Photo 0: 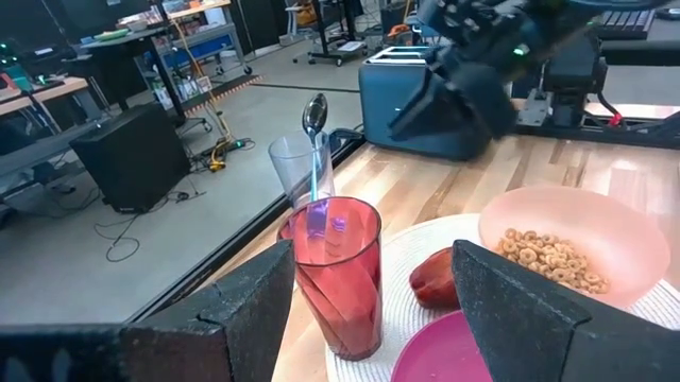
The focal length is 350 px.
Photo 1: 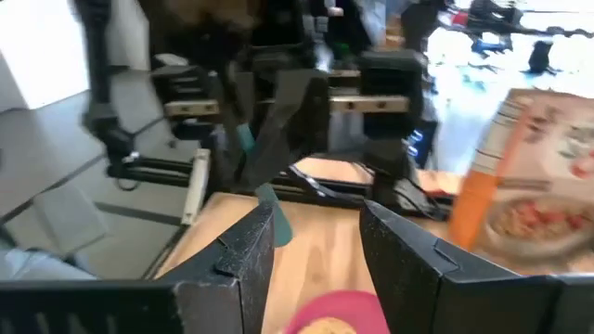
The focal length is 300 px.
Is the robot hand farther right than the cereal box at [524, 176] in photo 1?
no
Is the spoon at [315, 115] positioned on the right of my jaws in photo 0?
no
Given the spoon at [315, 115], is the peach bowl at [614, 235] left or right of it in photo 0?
right
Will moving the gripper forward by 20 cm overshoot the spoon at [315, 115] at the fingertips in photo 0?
no
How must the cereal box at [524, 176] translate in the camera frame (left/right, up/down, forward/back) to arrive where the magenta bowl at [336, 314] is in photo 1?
25.7 cm to the left, 18.5 cm down, 0.1 cm back
